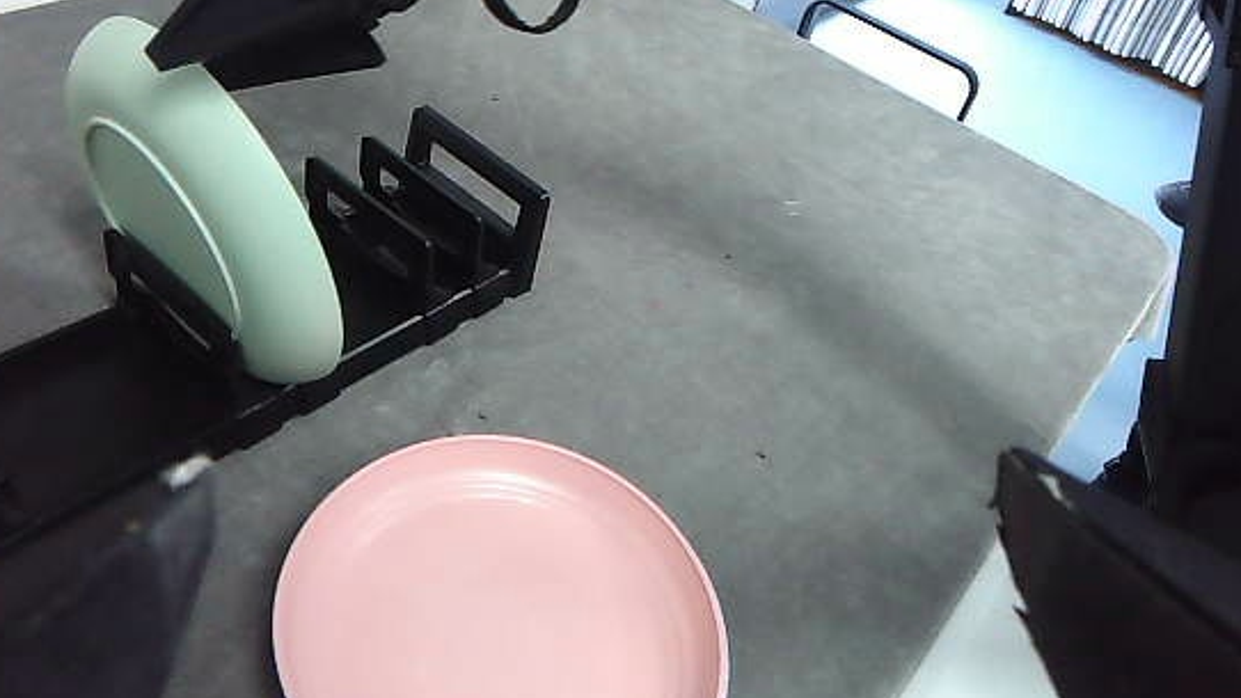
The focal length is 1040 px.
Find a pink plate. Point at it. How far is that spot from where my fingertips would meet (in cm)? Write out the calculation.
Where the fingertips would meet: at (616, 487), depth ≈ 12.3 cm
Pink plate: at (502, 614), depth ≈ 49.4 cm
Ahead = object depth − fingertip depth = 49.4 − 12.3 = 37.1 cm
Right of the fingertips ≈ -5.1 cm
Down from the fingertips ≈ 14.9 cm
Distance = √(ahead² + right² + down²) = √(37.1² + (-5.1)² + 14.9²) = 40.3 cm
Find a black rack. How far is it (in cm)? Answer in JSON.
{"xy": [433, 202], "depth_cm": 64.7}
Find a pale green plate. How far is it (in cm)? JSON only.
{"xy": [204, 202], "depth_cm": 43.8}
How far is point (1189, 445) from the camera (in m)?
0.499
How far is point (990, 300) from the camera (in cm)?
80.0
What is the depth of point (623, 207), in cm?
79.0
